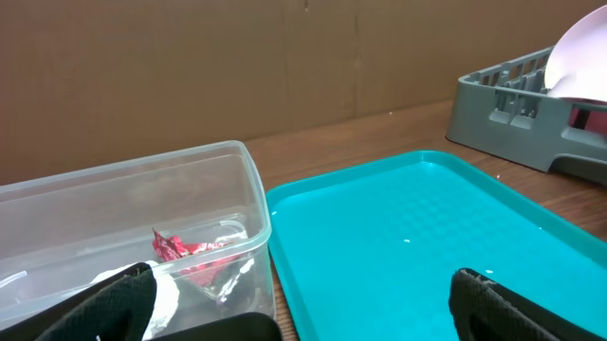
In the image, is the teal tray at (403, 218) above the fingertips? Yes.
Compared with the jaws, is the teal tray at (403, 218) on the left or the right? To line up with the teal tray, the gripper must shift right.
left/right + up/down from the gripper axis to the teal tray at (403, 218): The alignment correction needed for the teal tray at (403, 218) in the gripper's frame is 0.121 m to the right and 0.141 m down.
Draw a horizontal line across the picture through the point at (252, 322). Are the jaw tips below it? No.
